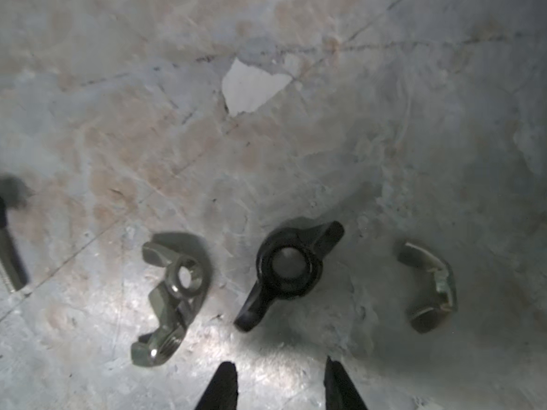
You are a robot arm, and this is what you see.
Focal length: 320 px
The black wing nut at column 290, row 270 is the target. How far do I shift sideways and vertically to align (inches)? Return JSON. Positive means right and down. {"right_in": 0.2, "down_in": -0.9}
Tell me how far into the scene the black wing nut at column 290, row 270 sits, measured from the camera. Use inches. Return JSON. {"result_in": 4.0}
